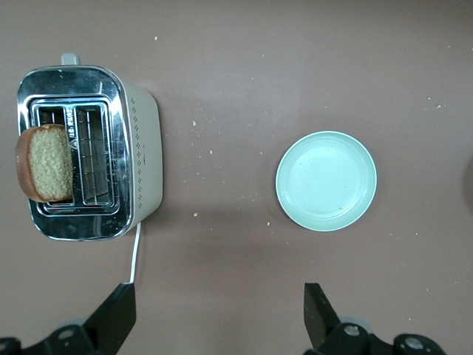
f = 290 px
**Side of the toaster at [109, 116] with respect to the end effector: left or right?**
The toaster at [109, 116]? left.

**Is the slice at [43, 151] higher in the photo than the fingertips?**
Yes.

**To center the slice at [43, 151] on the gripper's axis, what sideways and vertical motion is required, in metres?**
The in-plane displacement from the gripper axis to the slice at [43, 151] amounts to 0.246 m to the left and 0.081 m up.

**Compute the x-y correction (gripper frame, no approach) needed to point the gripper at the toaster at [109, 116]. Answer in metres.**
Shift 0.167 m to the left and 0.129 m up.

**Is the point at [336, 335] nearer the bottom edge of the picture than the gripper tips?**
Yes.

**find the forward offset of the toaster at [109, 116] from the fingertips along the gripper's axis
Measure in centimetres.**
Around 23.5 cm forward.

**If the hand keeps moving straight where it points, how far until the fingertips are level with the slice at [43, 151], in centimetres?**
Still 21.5 cm.

